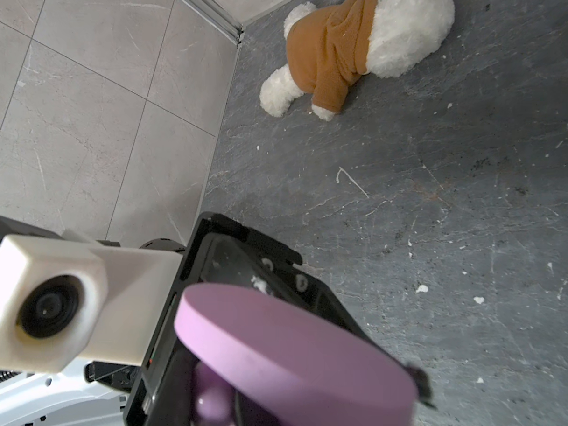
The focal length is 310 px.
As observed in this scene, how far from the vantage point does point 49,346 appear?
0.278ft

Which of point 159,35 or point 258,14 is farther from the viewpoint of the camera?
point 258,14

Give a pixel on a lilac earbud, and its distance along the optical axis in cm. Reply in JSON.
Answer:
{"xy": [211, 402], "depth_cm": 7.6}

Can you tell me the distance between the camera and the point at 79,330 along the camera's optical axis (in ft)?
0.302

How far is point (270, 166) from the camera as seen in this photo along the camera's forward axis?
618mm

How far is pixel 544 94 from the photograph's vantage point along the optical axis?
39.1cm

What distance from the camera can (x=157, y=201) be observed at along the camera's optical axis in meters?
0.729

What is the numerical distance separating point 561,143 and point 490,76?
0.103m

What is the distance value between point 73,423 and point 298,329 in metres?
0.396

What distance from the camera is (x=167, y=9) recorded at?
0.702 metres

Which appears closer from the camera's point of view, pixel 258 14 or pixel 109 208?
pixel 109 208

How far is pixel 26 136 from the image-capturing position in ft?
1.655

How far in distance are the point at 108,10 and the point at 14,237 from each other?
73.7 cm

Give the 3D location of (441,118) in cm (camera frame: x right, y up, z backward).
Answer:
(19.3, 11.5, -44.8)

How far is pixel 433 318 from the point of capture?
1.329ft

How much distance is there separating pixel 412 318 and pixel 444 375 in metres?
0.056

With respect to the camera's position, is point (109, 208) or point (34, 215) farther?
point (109, 208)

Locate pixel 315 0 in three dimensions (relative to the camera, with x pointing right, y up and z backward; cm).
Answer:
(6.0, 41.1, -64.7)
